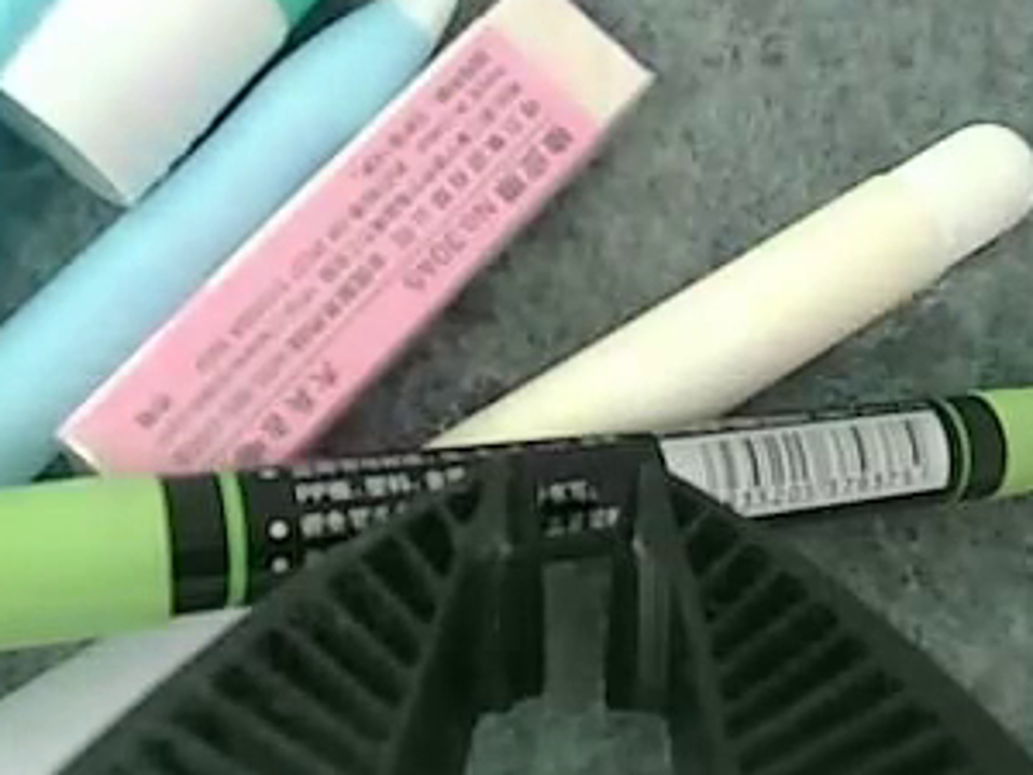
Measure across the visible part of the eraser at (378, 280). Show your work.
True size: about 1.6 cm
Edges: (296, 198), (425, 327)
Size in the image = sqrt((425 - 296)^2 + (327 - 198)^2) = 182 px
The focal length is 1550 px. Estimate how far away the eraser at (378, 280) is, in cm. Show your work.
Depth = focal length * true size / size in the image = 1550 * 1.6 / 182 = 13.6 cm
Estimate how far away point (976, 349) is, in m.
0.162
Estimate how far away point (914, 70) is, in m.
0.167
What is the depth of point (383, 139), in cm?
14.1
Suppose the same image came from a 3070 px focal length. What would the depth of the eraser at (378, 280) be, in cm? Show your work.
Depth = focal length * true size / size in the image = 3070 * 1.6 / 182 = 27.0 cm
